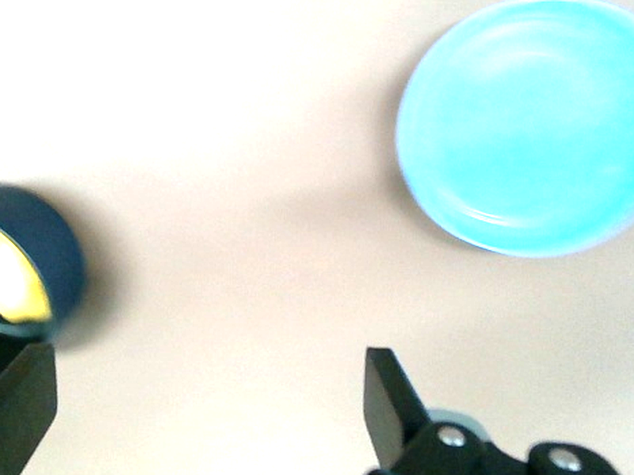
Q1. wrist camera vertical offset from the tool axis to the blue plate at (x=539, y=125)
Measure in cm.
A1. up 6.4

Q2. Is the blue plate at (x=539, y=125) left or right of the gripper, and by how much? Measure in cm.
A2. right 24.4

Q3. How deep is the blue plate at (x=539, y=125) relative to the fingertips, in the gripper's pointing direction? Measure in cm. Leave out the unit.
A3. 25.9

